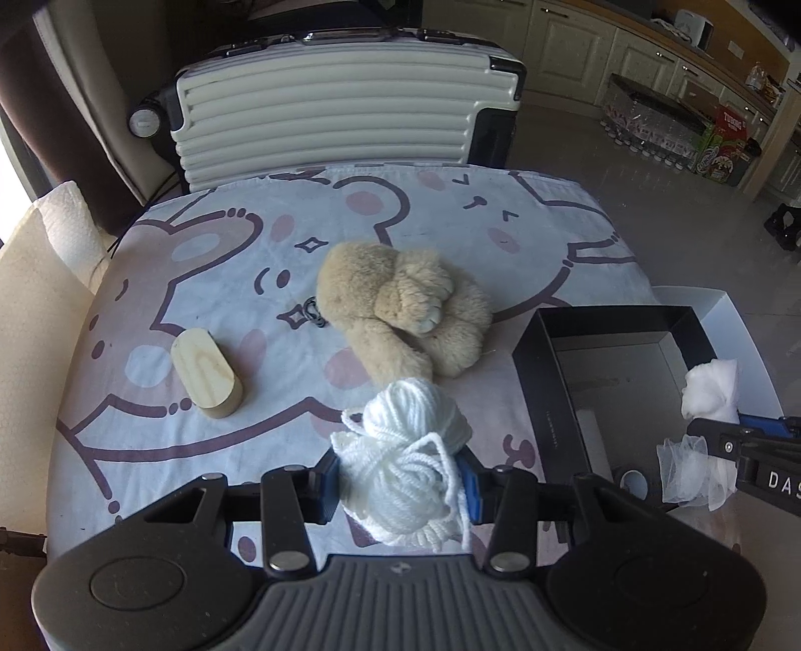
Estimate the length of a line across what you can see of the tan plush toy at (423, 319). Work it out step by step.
Real size ~ 14.3 cm
Endpoints: (319, 308), (488, 327)
Size in the image = sqrt((488 - 319)**2 + (327 - 308)**2) = 170 px
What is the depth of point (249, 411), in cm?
29.8
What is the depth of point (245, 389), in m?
0.308
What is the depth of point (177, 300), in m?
0.357
